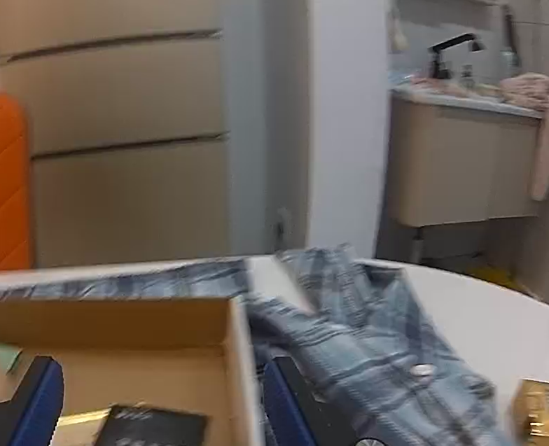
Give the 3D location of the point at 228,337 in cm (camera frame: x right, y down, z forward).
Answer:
(-2.8, 7.3, 26.8)

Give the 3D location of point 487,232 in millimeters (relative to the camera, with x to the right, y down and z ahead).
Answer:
(1133, 31, 2060)

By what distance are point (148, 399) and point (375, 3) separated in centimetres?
115.5

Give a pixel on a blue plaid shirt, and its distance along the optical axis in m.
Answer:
[360, 342], 0.256 m

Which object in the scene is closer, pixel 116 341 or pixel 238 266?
pixel 116 341

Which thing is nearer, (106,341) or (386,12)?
(106,341)

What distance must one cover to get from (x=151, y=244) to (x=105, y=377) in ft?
2.72

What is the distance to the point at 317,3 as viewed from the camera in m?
1.02

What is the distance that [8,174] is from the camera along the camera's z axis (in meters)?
0.38

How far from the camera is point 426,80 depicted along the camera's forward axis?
1574 millimetres

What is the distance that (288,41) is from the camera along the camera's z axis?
121.3cm

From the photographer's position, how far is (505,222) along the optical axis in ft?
6.30

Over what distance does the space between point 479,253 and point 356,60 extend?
1443 millimetres

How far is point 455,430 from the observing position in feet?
0.64

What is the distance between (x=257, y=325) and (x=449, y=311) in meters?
0.18

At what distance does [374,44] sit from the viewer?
43.52 inches

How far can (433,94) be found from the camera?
123.5cm

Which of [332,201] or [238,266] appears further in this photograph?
[332,201]
